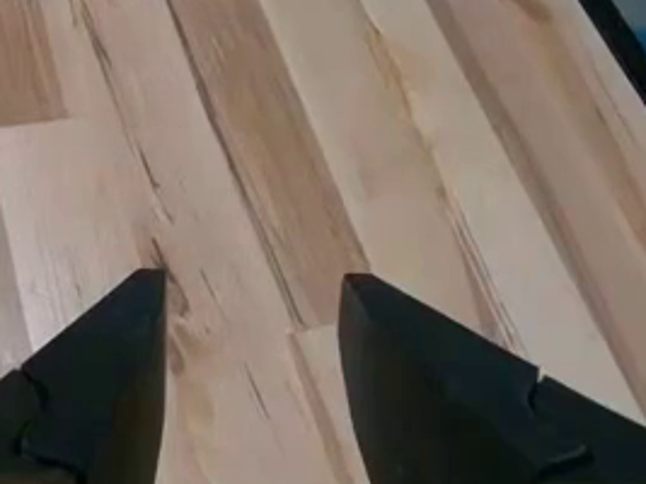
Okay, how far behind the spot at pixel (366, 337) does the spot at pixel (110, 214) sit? 186 mm
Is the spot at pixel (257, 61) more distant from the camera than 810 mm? No
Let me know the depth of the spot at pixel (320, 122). 339 mm
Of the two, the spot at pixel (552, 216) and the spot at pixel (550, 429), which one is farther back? The spot at pixel (552, 216)
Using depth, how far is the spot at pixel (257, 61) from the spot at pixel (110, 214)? 103 mm
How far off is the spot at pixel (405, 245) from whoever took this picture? 326 mm
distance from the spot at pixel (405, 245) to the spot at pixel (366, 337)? 230 mm
